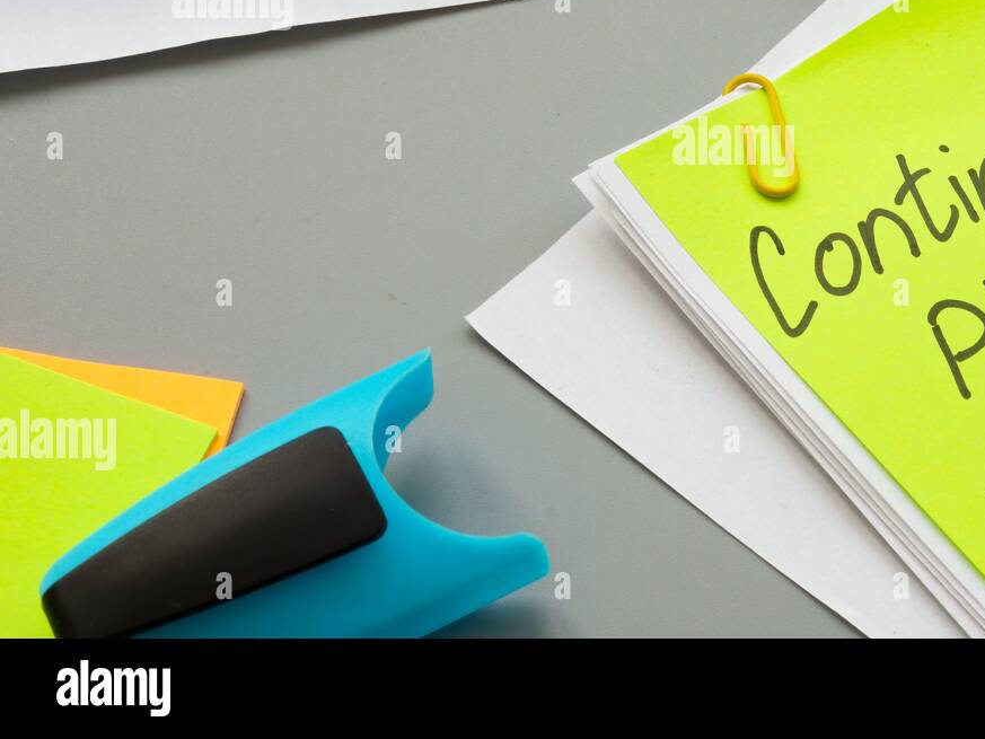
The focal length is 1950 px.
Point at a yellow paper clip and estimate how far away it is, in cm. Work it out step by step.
Pixel: (782, 139)
Edge pixels: (752, 73), (782, 198)
Apparent span = √((782 - 752)² + (198 - 73)²) = 129 px
Physical span ≈ 1.7 cm
Distance = focal length · physical span / apparent span = 1950 · 1.7 / 129 = 25.7 cm
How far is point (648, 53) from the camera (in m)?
0.27
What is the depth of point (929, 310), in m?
0.25
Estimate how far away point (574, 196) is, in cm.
25.9
